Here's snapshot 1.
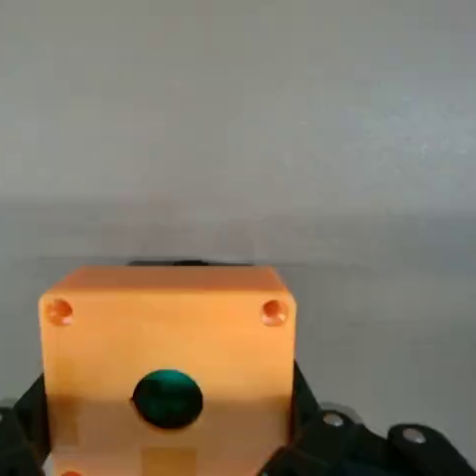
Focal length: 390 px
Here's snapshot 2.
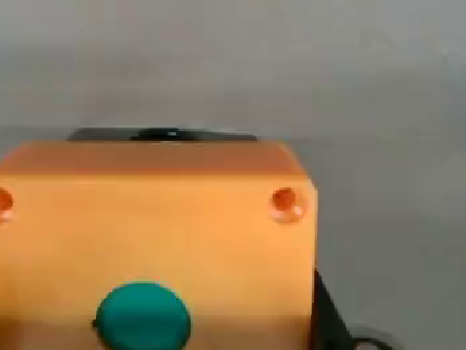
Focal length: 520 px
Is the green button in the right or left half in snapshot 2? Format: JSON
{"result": "left"}
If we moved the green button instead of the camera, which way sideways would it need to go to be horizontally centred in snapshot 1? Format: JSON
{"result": "right"}
